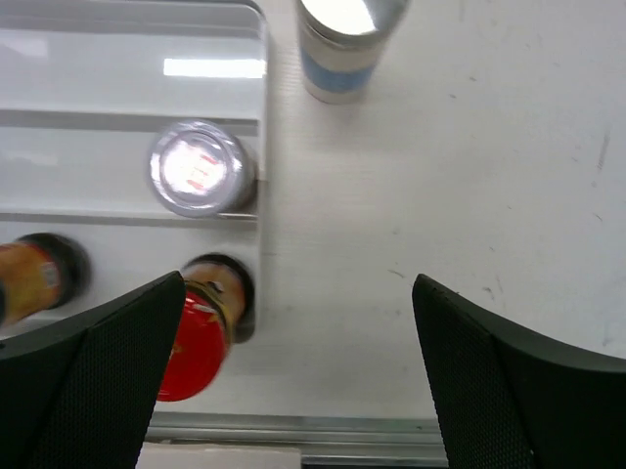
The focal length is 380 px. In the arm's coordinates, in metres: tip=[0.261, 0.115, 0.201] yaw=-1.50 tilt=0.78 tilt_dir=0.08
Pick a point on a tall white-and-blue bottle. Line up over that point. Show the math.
Tall white-and-blue bottle: pixel (342, 44)
Where the gripper would land: (309, 236)
Gap right in the image ≈ 0.020 m
Gap up in the image ≈ 0.111 m
Image right, in the arm's axes = (cos(yaw), sin(yaw)) = (cos(-1.50), sin(-1.50)) = (0.071, -0.997)
Image up, in the arm's axes = (-sin(yaw), cos(yaw)) = (0.997, 0.071)
Move = gap right * image right + gap up * image up = 0.020 * (0.071, -0.997) + 0.111 * (0.997, 0.071) = (0.112, -0.012) m
Goal = tip + move = (0.261, 0.115) + (0.112, -0.012) = (0.373, 0.103) m
Distance to move = sqrt(0.112^2 + (-0.012)^2) = 0.113 m
Already lined up (within 0.02 m)? 0.113 >= 0.02, so no
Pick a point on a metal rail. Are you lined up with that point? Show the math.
Metal rail: pixel (293, 430)
Where the gripper would land: (309, 236)
Gap right in the image ≈ -0.013 m
Gap up in the image ≈ -0.190 m
Image right, in the arm's axes = (cos(yaw), sin(yaw)) = (cos(-1.50), sin(-1.50)) = (0.071, -0.997)
Image up, in the arm's axes = (-sin(yaw), cos(yaw)) = (0.997, 0.071)
Move = gap right * image right + gap up * image up = -0.013 * (0.071, -0.997) + (-0.190) * (0.997, 0.071) = (-0.190, -0.001) m
Goal = tip + move = (0.261, 0.115) + (-0.190, -0.001) = (0.071, 0.114) m
Distance to move = sqrt((-0.190)^2 + (-0.001)^2) = 0.190 m
Lined up (within 0.02 m)? 0.190 >= 0.02, so no
